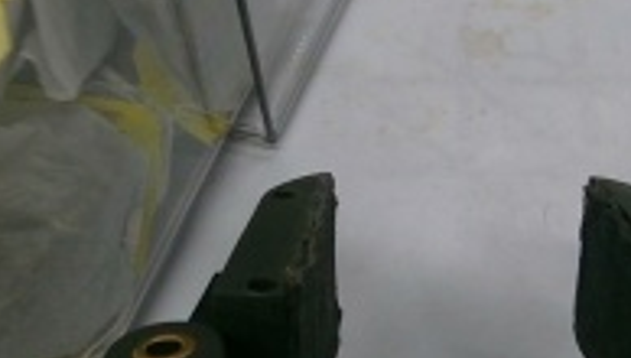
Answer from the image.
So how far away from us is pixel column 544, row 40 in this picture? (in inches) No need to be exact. 7 inches
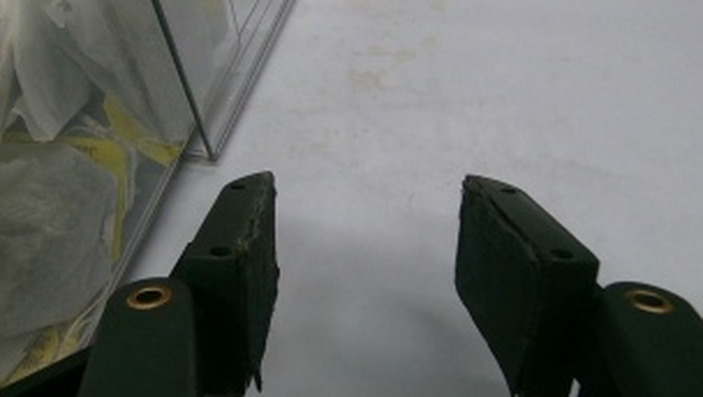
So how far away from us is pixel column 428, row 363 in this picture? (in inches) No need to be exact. 4 inches
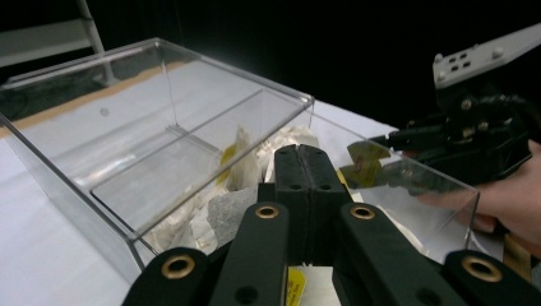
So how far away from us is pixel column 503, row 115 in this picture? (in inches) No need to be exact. 9 inches
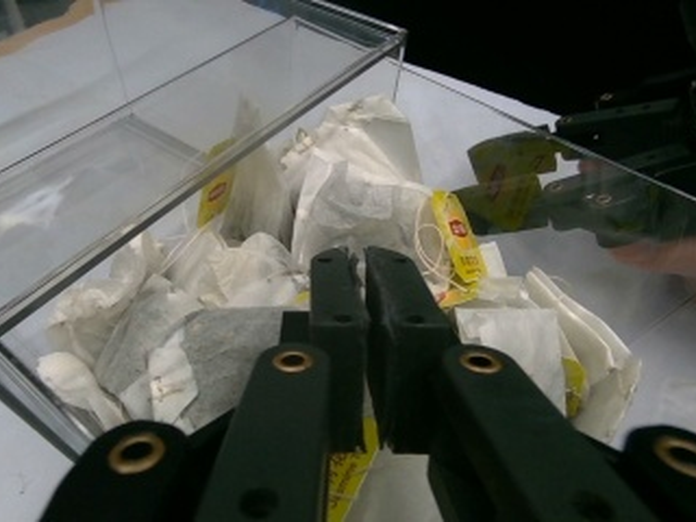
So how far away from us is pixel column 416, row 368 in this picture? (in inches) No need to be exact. 3 inches
